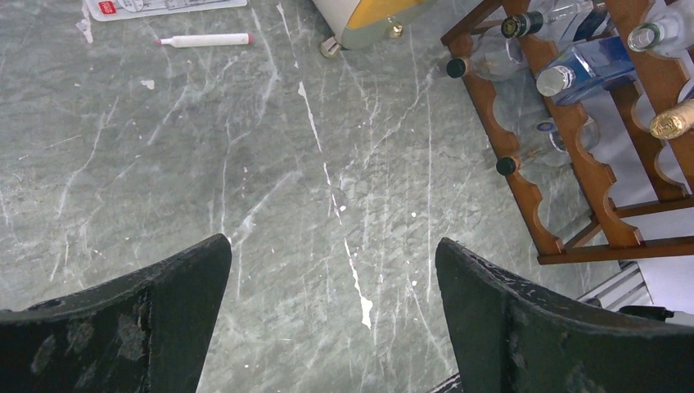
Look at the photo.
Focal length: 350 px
Which way to the white marker located at 241,38 from the tool tip, left or right? Left!
After a 61 cm push forward along its pointing axis, is the end effector still shy of the white marker located at 241,38? No
